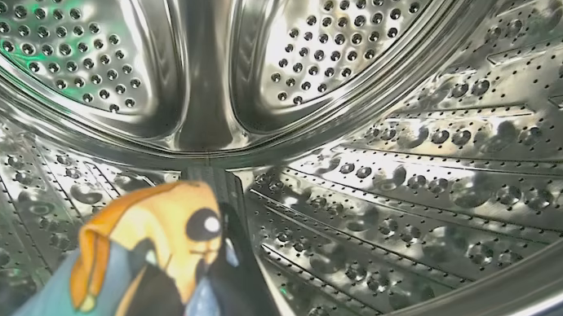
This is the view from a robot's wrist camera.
How far is point (551, 23) from where the picture was taken, in mm? Leave out the unit.

275

Depth to point (512, 10), please. Give it in mm. Leave out the unit.

298

What's the depth to point (449, 25), in mm? Leave out the unit.

320

How far back from the lens is point (504, 10), in mm? Leave out the unit.

302

How much is the distance from point (512, 10) to point (469, 63), in mm? Leave out the unit.

43

Work out how far point (449, 25) is from point (504, 10). Give it in mm. Leave out the unit.

36

